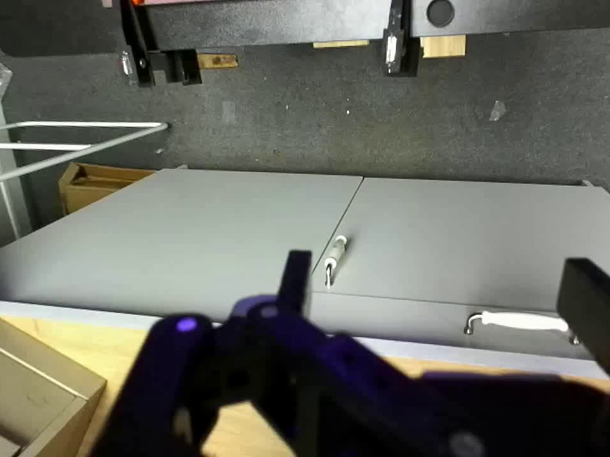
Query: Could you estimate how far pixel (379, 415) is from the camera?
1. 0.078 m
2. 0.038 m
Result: 1.
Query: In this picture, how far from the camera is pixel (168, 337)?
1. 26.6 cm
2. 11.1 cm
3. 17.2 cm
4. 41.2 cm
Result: 2.
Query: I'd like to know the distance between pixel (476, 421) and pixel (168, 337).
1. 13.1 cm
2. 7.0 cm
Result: 2.
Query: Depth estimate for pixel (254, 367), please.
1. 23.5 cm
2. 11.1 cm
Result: 2.
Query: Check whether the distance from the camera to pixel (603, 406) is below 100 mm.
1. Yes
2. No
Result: 1.
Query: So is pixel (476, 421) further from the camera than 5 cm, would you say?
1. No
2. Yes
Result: 2.
